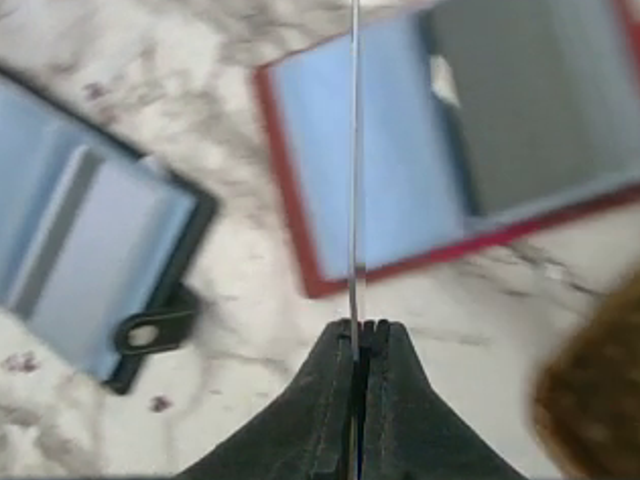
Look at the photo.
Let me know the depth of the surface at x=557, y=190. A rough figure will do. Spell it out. two hundred seventy-nine millimetres
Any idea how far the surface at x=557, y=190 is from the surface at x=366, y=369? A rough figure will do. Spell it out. one hundred eighty-five millimetres
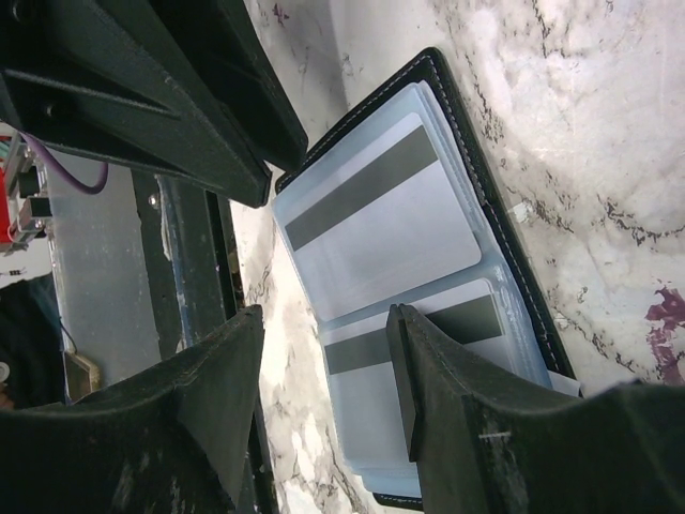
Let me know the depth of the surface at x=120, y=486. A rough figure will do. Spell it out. fifty-nine millimetres
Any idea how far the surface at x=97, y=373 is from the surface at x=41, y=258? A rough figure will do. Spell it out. six hundred seven millimetres
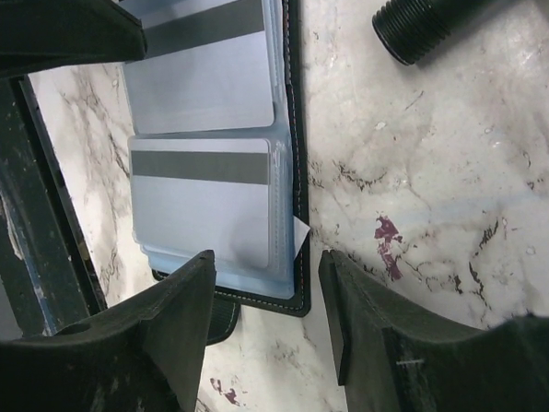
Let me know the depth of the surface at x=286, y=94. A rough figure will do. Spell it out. one hundred forty-four millimetres
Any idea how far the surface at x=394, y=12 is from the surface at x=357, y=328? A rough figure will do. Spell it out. ninety millimetres
